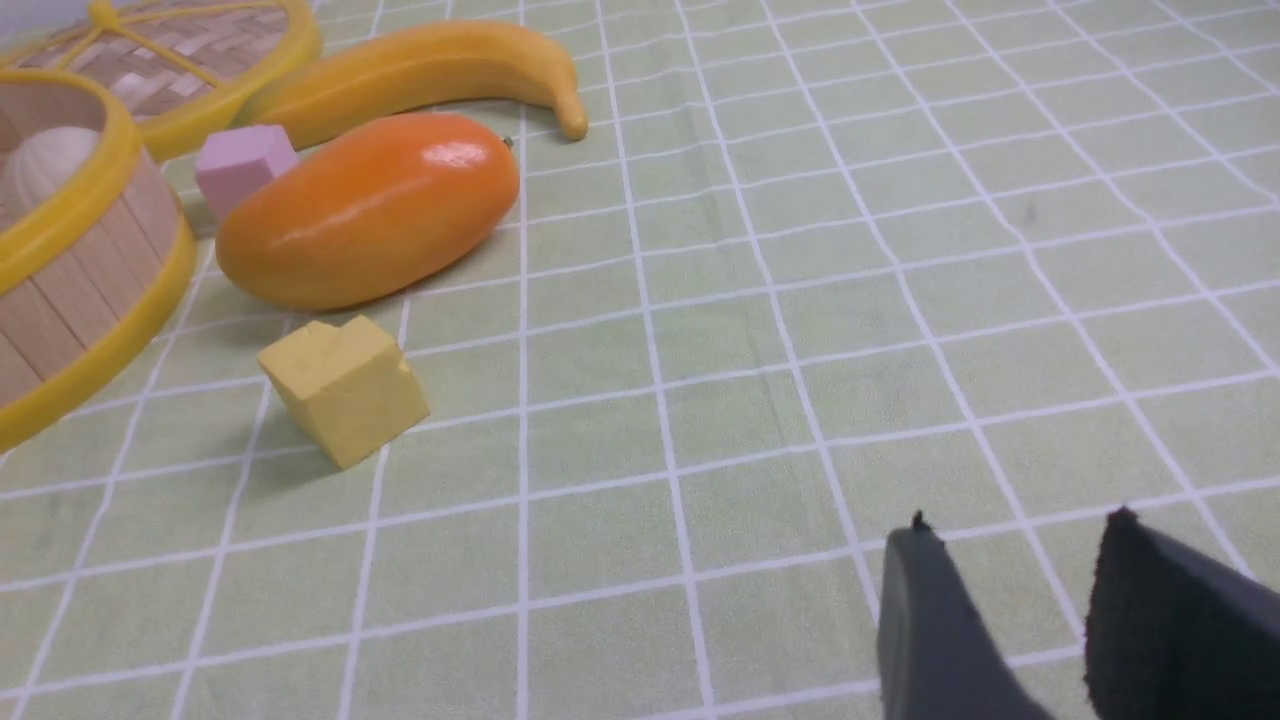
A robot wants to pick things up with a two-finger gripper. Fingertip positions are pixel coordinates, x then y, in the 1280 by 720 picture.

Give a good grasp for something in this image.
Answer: [[274, 452], [427, 361]]

